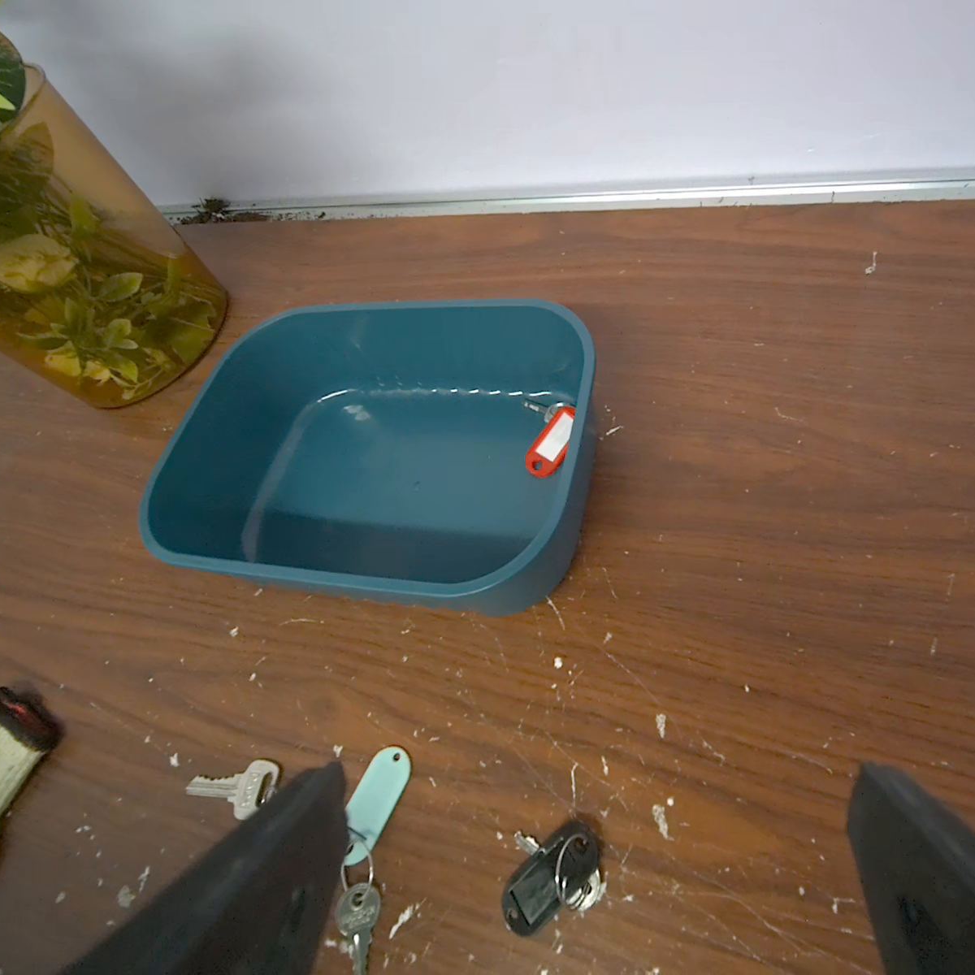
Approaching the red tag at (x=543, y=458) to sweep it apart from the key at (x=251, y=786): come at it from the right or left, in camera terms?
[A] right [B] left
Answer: [B] left
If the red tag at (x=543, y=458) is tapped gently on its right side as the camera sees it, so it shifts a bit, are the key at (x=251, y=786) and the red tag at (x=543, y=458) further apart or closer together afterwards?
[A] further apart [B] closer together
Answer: [B] closer together
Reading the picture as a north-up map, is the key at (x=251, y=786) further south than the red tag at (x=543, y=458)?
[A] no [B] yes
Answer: [B] yes
